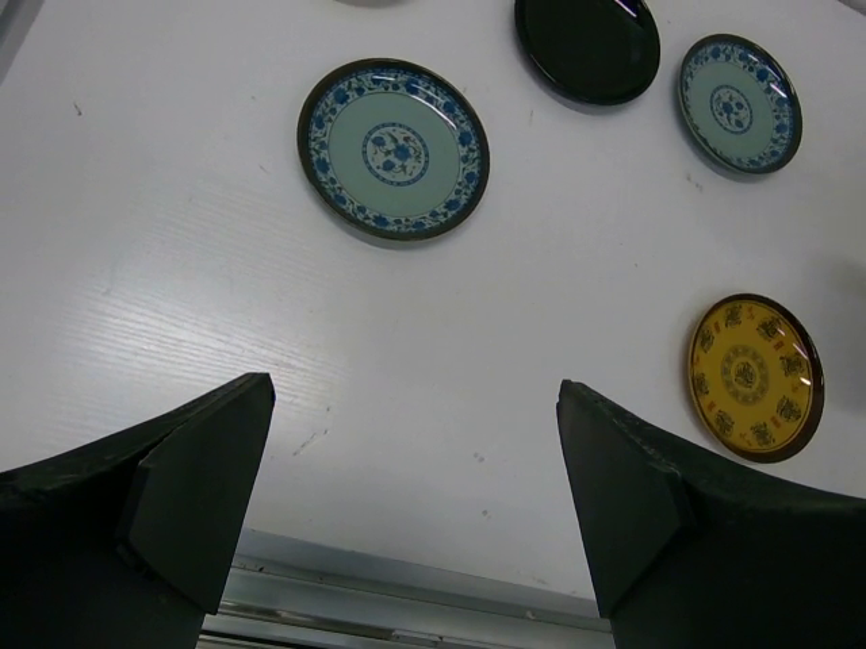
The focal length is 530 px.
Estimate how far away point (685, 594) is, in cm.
7.4
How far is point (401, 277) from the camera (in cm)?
40.6
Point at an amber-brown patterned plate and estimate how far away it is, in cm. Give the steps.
Position in the image: (755, 377)
Opposite edges: (718, 303), (794, 454)
Size in pixels = √((794 - 718)² + (454 - 303)²) = 169 px
Real size ≈ 15.0 cm
Distance from the camera = focal length × real size / size in pixels = 530 × 15.0 / 169 = 47.0 cm
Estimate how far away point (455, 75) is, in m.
0.450
